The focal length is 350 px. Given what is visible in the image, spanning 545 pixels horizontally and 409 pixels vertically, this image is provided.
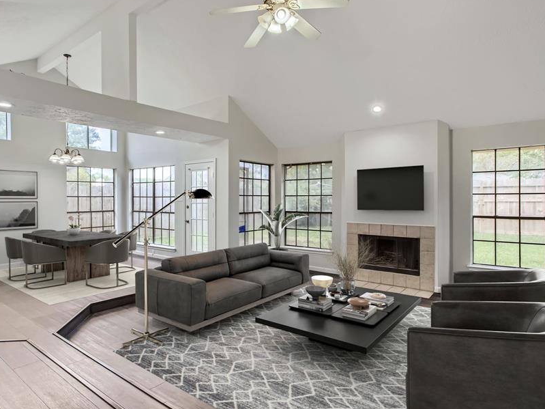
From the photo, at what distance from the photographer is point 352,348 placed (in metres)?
2.74

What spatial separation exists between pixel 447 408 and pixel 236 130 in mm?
5271

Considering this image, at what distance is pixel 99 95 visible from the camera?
427cm

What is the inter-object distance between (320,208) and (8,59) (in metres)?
6.35

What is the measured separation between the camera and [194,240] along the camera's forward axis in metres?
6.99

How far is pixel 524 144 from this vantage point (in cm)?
526

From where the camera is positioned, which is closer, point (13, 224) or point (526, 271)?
point (526, 271)

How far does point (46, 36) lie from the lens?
529cm

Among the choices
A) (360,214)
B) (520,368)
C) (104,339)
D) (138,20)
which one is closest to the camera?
(520,368)

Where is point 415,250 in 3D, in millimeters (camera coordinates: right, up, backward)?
(2280, -747, -5851)

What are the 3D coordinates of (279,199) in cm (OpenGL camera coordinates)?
(13, 10, -748)

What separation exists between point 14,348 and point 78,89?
2897mm

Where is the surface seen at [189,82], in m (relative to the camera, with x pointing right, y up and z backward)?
(-1.54, 2.25, -6.29)

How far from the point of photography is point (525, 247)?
536cm

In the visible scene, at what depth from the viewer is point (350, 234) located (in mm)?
6321

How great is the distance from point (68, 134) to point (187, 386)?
22.0ft

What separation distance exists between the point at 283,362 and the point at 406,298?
1708mm

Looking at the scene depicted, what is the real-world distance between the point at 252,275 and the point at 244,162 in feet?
9.06

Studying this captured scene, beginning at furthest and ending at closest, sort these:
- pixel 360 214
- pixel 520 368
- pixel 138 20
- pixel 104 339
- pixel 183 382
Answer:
1. pixel 360 214
2. pixel 138 20
3. pixel 104 339
4. pixel 183 382
5. pixel 520 368

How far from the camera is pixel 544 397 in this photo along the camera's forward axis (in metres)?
1.94

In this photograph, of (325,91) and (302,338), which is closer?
(302,338)

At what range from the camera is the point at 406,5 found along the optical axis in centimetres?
402

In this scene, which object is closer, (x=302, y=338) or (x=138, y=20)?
(x=302, y=338)
